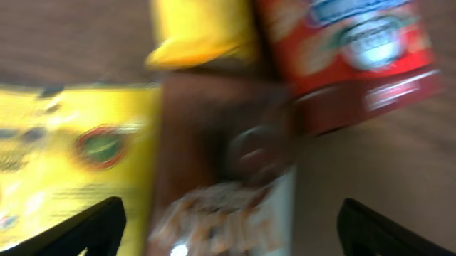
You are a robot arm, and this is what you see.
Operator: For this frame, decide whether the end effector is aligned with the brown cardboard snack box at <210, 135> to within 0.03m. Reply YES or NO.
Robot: YES.
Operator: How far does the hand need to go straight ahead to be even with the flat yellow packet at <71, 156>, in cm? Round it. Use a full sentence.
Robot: The gripper's remaining advance to be level with the flat yellow packet at <71, 156> is 3cm.
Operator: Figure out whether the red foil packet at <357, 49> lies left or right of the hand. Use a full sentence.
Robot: To line up with the red foil packet at <357, 49>, the gripper must shift right.
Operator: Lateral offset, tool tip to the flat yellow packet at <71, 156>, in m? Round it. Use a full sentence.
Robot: I need to move sideways to line up with the flat yellow packet at <71, 156>, and the move is 0.08m left.
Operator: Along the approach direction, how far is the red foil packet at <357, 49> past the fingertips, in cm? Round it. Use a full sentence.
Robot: Counting only the direction the gripper points, the red foil packet at <357, 49> is ahead of the jaw tips by 5cm.
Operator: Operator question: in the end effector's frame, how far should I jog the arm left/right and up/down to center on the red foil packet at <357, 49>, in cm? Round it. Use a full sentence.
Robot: The in-plane displacement from the gripper axis to the red foil packet at <357, 49> amounts to 7cm right and 6cm up.
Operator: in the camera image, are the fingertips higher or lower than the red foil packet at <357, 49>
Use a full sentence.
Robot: In the camera image, the fingertips appear lower than the red foil packet at <357, 49>.
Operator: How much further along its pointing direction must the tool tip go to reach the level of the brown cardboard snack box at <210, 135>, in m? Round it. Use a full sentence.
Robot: The remaining forward travel before the fingers are even with the brown cardboard snack box at <210, 135> is 0.04m.
